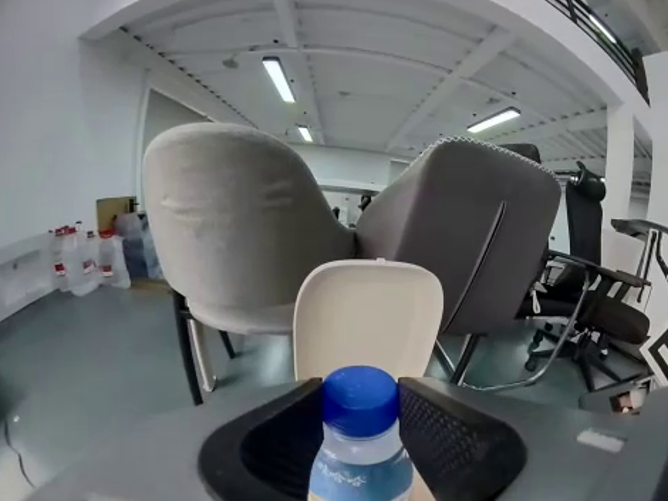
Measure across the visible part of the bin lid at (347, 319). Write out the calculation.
Actual span: about 18.5 cm
Edge pixels: (295, 320), (442, 318)
Span in the image = sqrt((442 - 295)^2 + (320 - 318)^2) = 147 px
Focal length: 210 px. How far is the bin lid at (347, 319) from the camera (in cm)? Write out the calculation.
Depth = focal length * actual span / span in the image = 210 * 18.5 / 147 = 26.4 cm
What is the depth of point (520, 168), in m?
0.292
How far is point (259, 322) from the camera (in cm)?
46.1
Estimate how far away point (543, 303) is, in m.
0.703
